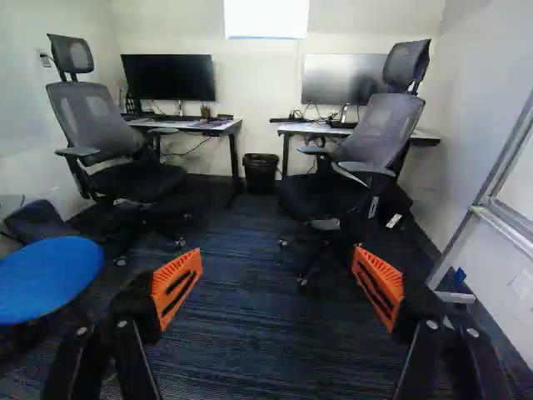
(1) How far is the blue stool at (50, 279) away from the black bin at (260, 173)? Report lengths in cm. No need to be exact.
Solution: 171 cm
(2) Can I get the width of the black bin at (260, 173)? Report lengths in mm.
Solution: 329 mm
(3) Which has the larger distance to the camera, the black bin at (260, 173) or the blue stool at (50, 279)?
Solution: the black bin
